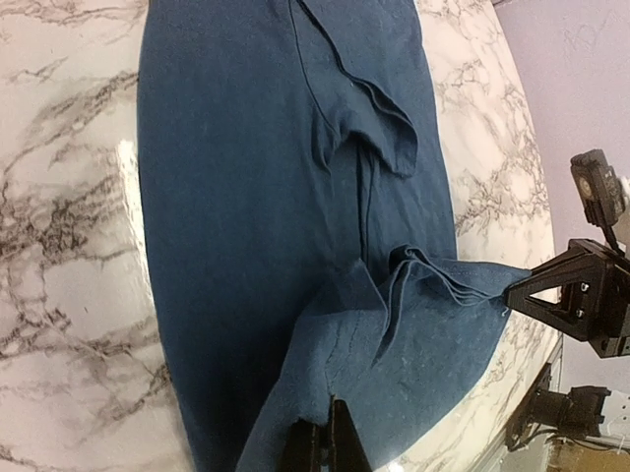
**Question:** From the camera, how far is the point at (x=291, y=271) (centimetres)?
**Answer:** about 20 centimetres

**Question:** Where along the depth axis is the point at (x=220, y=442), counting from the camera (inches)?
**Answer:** about 7 inches

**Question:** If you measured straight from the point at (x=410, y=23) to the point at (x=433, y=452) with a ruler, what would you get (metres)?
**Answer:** about 0.45 metres

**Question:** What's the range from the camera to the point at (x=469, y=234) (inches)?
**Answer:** about 13 inches

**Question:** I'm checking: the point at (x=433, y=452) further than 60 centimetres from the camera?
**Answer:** no

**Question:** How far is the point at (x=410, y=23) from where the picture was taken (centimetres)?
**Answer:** about 28 centimetres

